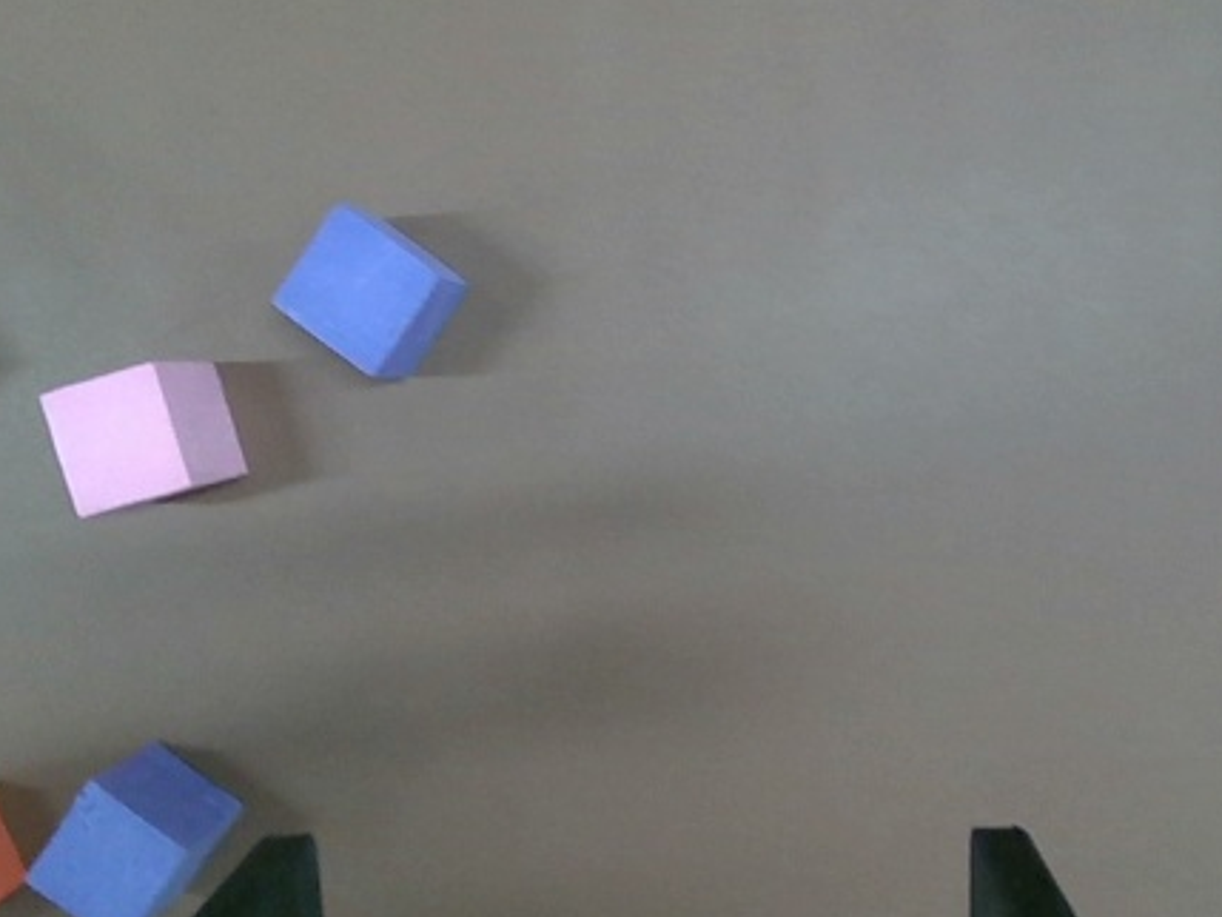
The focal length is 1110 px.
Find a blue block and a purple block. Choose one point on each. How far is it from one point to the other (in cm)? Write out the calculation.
Blue block: pixel (363, 289), depth ~ 51.1 cm
Purple block: pixel (149, 821), depth ~ 53.6 cm
Offset in the image plane ~ 28.1 cm
Depth offset = 53.6 - 51.1 = 2.5 cm
Straight-line distance = sqrt(offset in the image plane**2 + depth offset**2) = sqrt(28.1**2 + 2.5**2) = 28.2 cm
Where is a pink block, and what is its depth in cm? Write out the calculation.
Position in the image: (141, 437)
Edge pixels: (125, 369), (162, 497)
Size in pixels = sqrt((162 - 125)**2 + (497 - 369)**2) = 133 px
True size ~ 6.3 cm
Distance = focal length * true size / size in pixels = 1110 * 6.3 / 133 = 52.6 cm
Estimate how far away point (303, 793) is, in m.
0.59
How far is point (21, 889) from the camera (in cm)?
60.6
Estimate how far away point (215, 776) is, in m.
0.59
